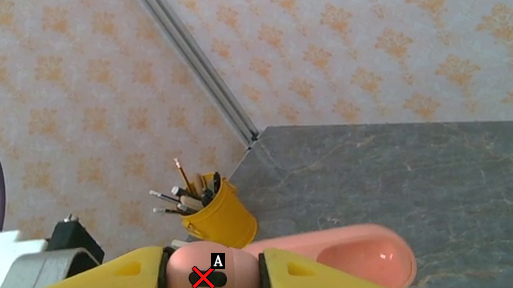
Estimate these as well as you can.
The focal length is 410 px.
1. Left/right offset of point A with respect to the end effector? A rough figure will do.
left 3 millimetres
